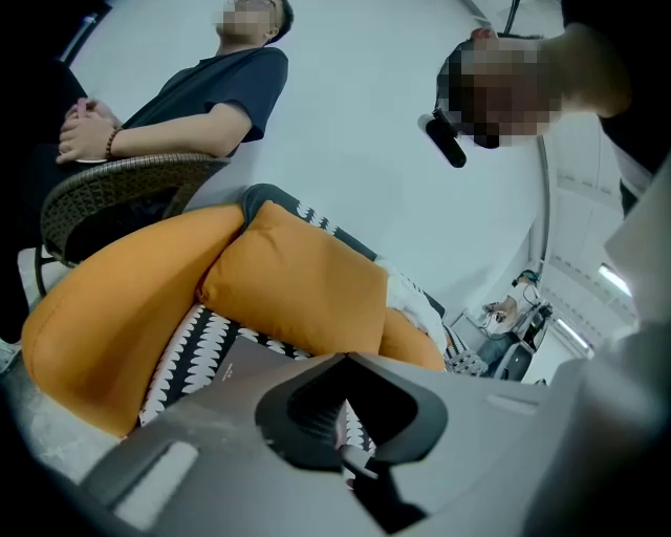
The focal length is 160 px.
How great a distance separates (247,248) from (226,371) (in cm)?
24.1

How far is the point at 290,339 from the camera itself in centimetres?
29.6

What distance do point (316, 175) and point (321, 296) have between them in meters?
0.450

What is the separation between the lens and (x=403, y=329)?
0.505 meters

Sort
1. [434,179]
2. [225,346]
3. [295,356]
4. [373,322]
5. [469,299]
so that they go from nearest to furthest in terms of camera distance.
[225,346] < [295,356] < [373,322] < [434,179] < [469,299]

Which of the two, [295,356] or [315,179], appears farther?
[315,179]

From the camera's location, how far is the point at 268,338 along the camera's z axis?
30.5cm

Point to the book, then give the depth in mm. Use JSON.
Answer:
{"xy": [226, 366], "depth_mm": 187}

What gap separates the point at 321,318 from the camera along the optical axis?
323 millimetres

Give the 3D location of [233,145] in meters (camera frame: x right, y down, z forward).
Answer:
(-0.208, -0.249, 0.224)

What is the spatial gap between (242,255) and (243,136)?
9.91 inches

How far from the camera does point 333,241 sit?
45.0 centimetres

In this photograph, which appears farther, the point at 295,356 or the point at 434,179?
the point at 434,179

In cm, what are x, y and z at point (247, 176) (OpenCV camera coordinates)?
(-32.5, -34.1, 46.4)

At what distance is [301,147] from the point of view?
46.5 centimetres

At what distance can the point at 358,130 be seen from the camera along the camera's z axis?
0.476m

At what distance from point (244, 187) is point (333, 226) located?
1.192ft

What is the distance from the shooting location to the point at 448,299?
114.4 cm

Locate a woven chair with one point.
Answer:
(137, 177)
